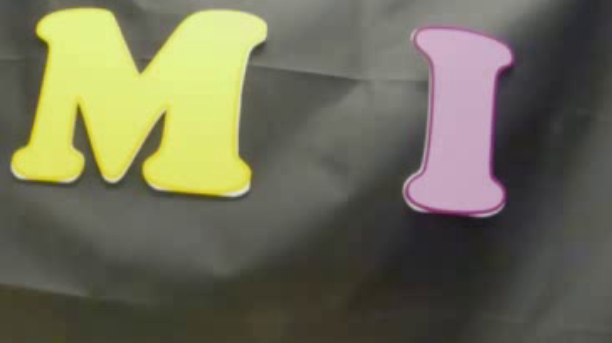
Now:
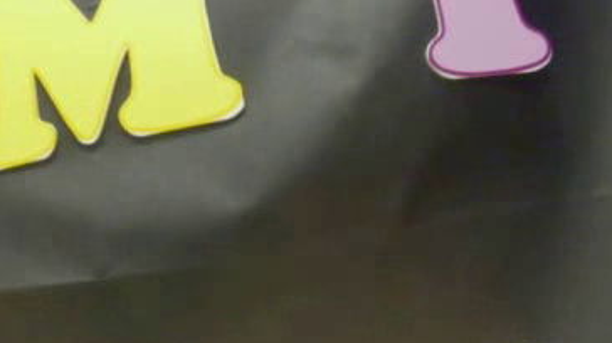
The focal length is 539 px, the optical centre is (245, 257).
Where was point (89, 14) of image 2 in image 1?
[140, 65]
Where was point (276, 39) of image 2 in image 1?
[291, 139]
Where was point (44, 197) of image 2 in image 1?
[59, 215]
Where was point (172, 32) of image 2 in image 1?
[207, 107]
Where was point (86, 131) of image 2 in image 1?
[111, 171]
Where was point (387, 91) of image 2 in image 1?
[365, 209]
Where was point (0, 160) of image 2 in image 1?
[27, 171]
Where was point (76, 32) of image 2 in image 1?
[124, 78]
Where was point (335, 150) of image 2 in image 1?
[309, 242]
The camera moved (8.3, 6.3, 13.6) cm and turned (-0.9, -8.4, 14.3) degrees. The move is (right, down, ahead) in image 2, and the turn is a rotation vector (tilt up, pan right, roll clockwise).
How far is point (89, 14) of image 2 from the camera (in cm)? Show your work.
Same point in image 1: (140, 65)
Lens distortion: too large to triangulate
Estimated depth ≈ 62.0 cm
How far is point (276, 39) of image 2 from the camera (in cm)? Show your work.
Same point in image 1: (291, 139)
Lens distortion: too large to triangulate
Estimated depth ≈ 57.2 cm
